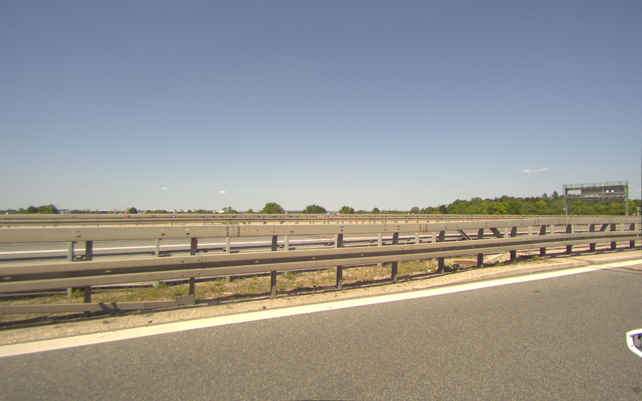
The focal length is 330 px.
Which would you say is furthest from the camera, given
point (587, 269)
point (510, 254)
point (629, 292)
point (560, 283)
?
point (510, 254)

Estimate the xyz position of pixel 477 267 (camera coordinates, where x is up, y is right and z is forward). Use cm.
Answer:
(-141, 348, 743)

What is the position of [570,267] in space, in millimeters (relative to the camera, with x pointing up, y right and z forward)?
(-1484, 5878, 7826)

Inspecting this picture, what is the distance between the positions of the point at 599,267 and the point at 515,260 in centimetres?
188

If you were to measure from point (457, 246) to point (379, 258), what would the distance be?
2.20 meters

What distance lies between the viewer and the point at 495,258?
864 centimetres

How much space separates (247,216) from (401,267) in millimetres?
16871

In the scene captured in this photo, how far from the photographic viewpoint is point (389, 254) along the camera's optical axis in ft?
20.9

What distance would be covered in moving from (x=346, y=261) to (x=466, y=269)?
3.17m

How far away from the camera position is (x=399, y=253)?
6.49 metres

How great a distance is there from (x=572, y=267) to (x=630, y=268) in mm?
1359

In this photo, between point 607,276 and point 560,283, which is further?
point 607,276

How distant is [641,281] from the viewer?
648 centimetres

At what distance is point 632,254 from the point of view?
9979 millimetres

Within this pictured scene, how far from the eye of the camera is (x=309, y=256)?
5.69m

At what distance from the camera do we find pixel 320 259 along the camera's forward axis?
5.68m

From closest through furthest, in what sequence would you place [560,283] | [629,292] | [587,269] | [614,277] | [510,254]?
[629,292]
[560,283]
[614,277]
[587,269]
[510,254]

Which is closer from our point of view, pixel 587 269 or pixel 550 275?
pixel 550 275

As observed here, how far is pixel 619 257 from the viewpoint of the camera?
938 centimetres

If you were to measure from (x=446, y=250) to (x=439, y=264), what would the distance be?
0.56 m

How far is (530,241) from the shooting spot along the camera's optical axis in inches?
331

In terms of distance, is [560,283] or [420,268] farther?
[420,268]

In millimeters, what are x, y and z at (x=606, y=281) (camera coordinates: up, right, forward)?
(-1499, 5633, 6547)
